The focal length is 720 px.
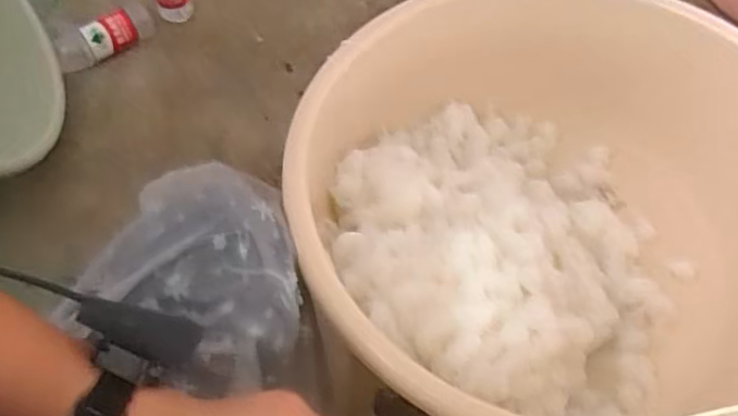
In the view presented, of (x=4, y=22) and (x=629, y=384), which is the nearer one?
(x=629, y=384)

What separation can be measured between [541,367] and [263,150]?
70.6cm

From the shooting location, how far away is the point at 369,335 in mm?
518

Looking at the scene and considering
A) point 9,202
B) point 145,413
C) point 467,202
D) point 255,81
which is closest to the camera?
point 145,413

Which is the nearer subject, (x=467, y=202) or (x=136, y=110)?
(x=467, y=202)

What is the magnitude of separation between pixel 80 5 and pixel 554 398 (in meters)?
1.173

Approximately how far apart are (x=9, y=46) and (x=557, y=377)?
0.981 meters

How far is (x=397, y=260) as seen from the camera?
0.570 meters

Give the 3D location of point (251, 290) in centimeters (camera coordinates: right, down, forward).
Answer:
(-8.4, 5.9, 50.8)

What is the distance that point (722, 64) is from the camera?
68.3 cm

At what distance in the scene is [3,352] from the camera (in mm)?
391

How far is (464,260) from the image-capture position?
0.540m

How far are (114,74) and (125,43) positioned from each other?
0.067 metres

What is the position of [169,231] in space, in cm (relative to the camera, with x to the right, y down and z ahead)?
(-14.7, 1.8, 52.2)

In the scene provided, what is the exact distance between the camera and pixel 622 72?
71.9 cm

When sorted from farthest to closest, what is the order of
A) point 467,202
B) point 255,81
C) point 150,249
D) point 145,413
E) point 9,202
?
point 255,81, point 9,202, point 467,202, point 150,249, point 145,413

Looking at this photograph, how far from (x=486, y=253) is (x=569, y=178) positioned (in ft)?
0.849

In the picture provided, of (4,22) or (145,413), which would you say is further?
(4,22)

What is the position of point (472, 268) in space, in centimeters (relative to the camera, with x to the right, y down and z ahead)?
(7.6, 4.5, 53.3)

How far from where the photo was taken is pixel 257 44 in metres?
1.277

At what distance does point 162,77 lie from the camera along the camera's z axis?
1.201 meters

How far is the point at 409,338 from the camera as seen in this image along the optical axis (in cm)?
54.0

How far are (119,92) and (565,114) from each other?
742mm
